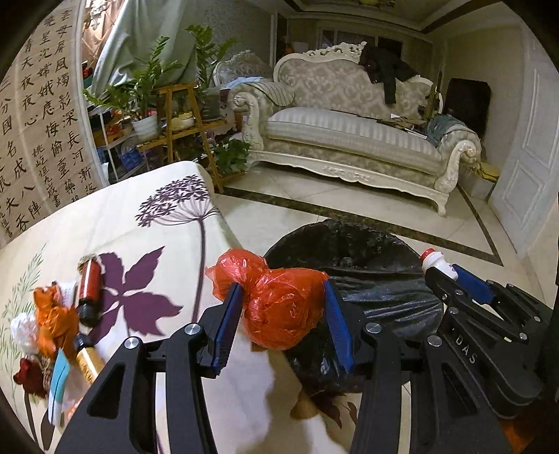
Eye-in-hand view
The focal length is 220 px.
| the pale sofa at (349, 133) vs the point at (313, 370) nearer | the point at (313, 370) |
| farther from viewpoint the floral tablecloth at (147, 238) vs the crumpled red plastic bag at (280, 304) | the floral tablecloth |
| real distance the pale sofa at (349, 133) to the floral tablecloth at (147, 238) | 1322 millimetres |
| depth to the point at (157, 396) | 97 millimetres |
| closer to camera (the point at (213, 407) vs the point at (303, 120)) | the point at (213, 407) |
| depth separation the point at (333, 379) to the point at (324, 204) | 1159 millimetres |
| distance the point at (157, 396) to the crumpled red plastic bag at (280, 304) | 115 millimetres |
